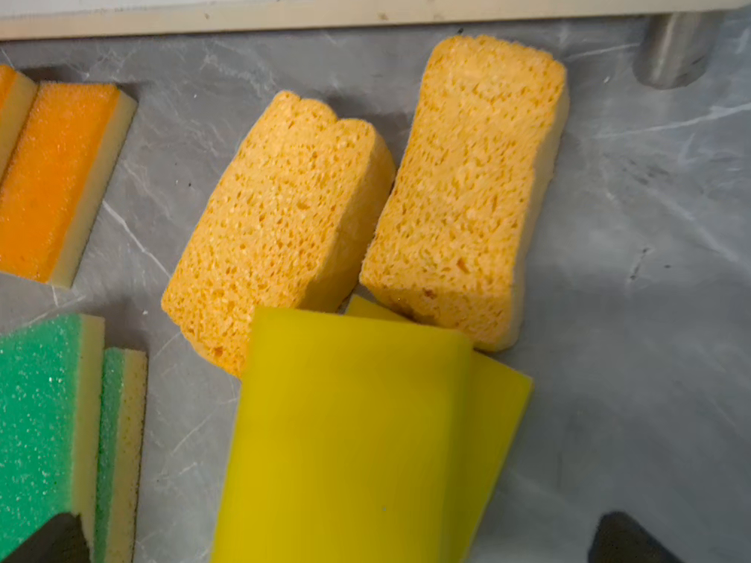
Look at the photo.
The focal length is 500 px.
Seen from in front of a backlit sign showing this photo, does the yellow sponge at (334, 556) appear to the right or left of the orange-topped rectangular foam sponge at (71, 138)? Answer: right
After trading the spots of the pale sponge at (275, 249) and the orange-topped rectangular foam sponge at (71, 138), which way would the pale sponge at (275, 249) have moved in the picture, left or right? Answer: left
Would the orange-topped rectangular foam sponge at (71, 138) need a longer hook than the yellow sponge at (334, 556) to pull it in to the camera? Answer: yes
